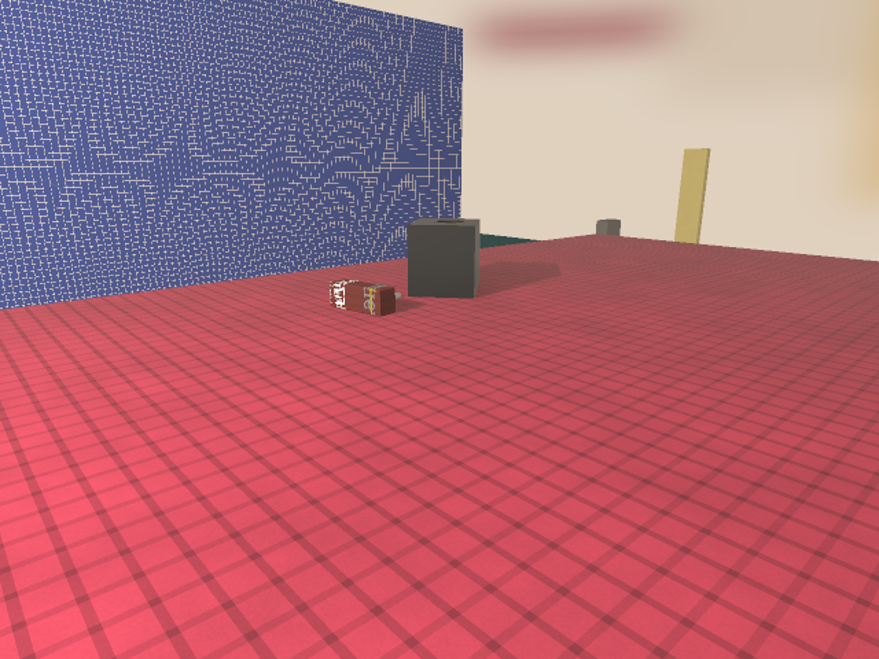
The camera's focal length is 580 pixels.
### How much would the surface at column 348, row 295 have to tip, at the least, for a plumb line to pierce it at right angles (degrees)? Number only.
90

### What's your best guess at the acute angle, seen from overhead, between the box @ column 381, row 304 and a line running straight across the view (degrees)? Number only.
38

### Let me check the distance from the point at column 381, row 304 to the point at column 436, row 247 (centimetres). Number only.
8

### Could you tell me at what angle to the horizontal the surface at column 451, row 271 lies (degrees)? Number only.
90

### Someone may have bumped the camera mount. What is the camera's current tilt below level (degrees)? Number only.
16

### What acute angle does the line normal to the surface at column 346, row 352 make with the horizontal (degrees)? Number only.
90

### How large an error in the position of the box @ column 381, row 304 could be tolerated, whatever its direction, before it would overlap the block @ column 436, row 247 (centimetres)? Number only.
5

